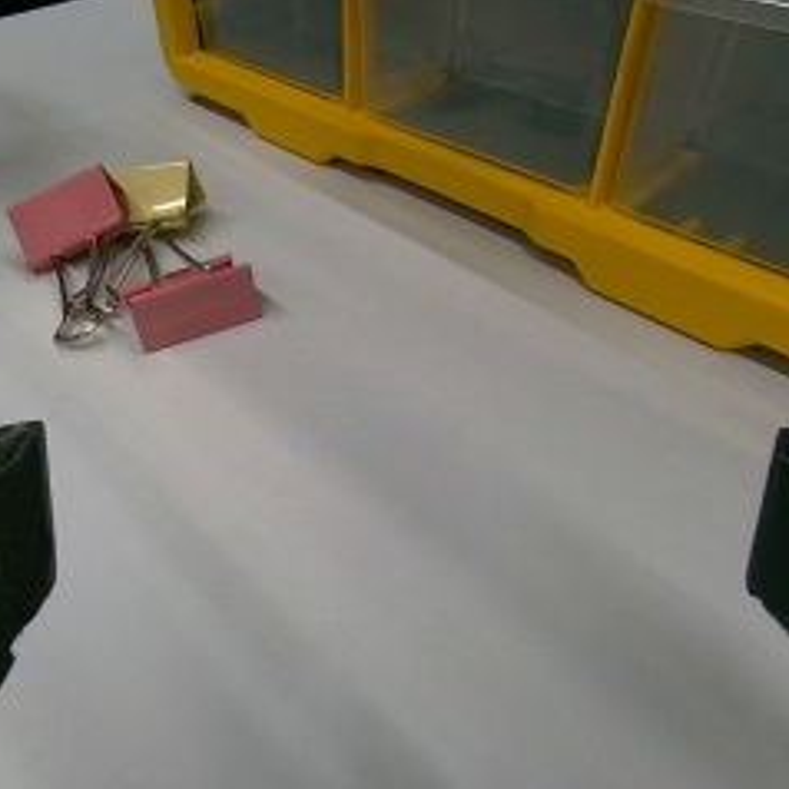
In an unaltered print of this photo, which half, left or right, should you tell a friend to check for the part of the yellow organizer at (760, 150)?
Right

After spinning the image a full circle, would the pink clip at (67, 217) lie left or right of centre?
Left

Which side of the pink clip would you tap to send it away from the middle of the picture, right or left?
Right

